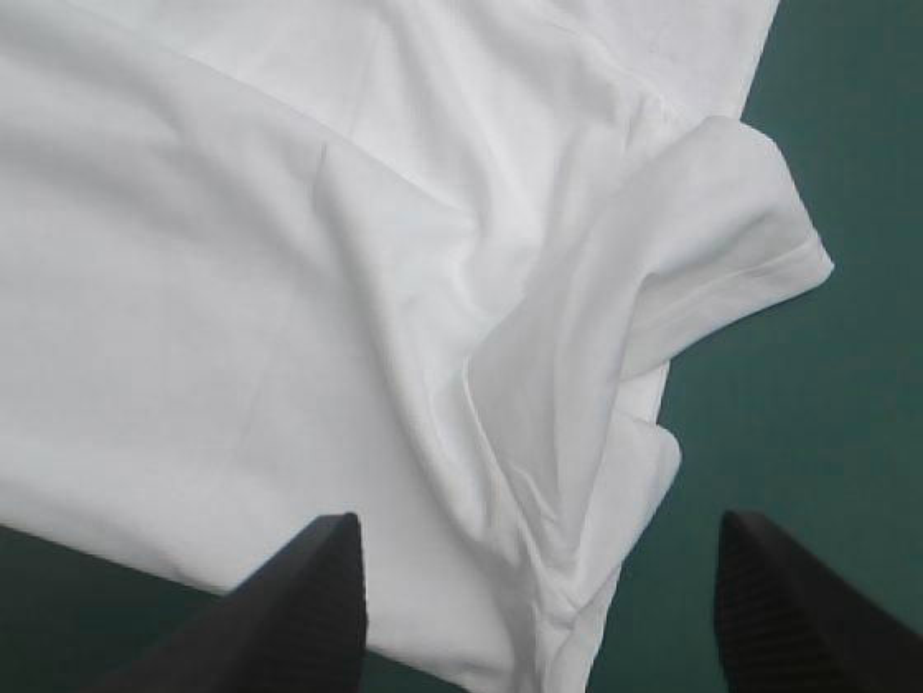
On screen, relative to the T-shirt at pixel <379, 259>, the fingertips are lower.
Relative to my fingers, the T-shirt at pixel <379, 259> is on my left.
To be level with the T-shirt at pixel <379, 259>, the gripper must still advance 194mm.
